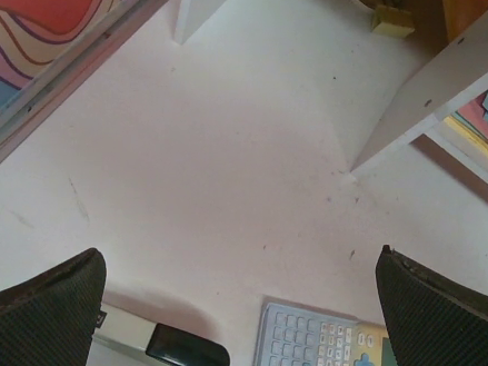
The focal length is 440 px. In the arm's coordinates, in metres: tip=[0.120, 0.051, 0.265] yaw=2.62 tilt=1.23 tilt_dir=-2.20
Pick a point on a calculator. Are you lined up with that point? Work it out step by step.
Calculator: pixel (315, 356)
Going straight down, the gripper lands at: (156, 320)
Error right in the image ≈ 0.143 m
Error up in the image ≈ -0.031 m
Image right, in the arm's axes = (cos(yaw), sin(yaw)) = (cos(2.62), sin(2.62)) = (-0.867, 0.498)
Image up, in the arm's axes = (-sin(yaw), cos(yaw)) = (-0.498, -0.867)
Move = error right × image right + error up × image up = 0.143 × (-0.867, 0.498) + (-0.031) × (-0.498, -0.867) = (-0.109, 0.098) m
Target = tip + move = (0.120, 0.051) + (-0.109, 0.098) = (0.011, 0.149) m
Length of the move = √((-0.109)² + 0.098²) = 0.147 m
Lined up (within 0.02 m)? 0.147 ≥ 0.02, so no
